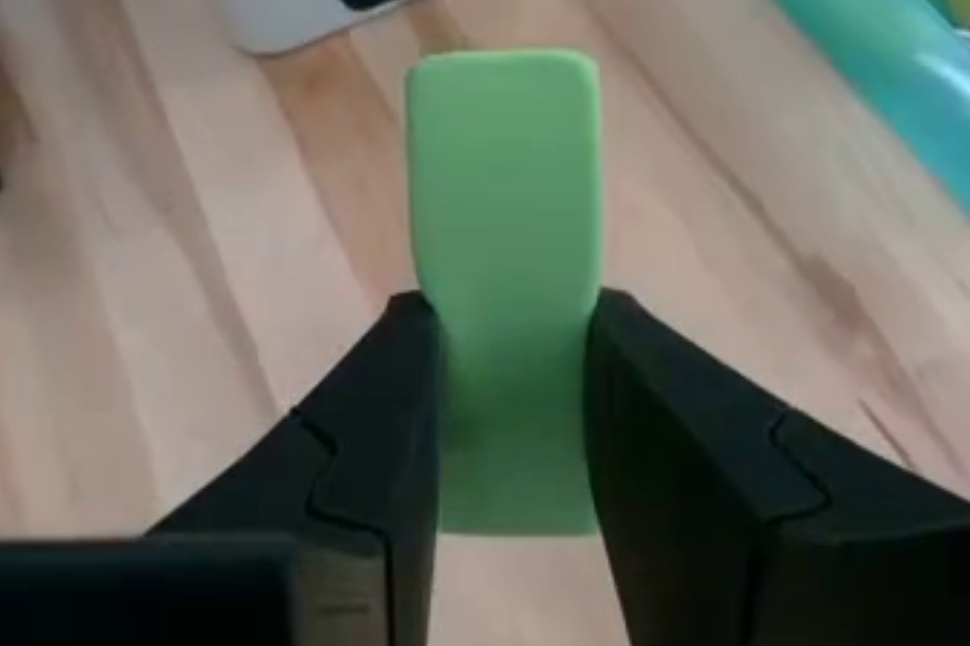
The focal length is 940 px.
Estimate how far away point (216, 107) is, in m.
0.402
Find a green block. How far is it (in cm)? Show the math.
Position in the image: (503, 110)
Opposite edges: (501, 53), (512, 533)
Size in the image = sqrt((512 - 501)**2 + (533 - 53)**2) = 480 px
Real size ~ 5.4 cm
Distance = focal length * real size / size in the image = 940 * 5.4 / 480 = 10.6 cm
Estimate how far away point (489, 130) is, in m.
0.100
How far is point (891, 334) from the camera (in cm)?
31.8
